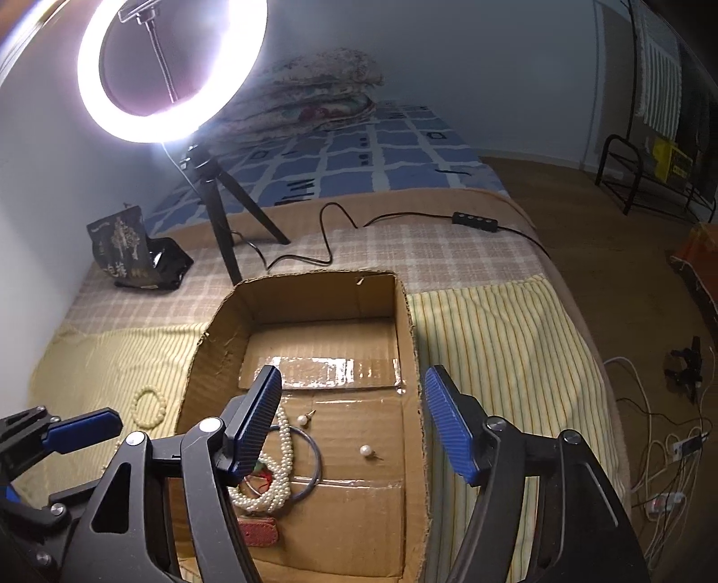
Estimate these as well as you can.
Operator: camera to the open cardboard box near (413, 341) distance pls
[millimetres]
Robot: 185 millimetres
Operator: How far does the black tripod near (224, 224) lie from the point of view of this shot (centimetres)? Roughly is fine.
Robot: 31 centimetres
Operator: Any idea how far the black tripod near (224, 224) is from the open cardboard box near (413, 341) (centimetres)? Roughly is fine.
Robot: 27 centimetres
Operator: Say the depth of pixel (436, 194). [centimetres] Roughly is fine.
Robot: 43 centimetres
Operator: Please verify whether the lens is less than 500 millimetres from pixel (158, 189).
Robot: nope
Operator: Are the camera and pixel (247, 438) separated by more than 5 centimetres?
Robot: yep
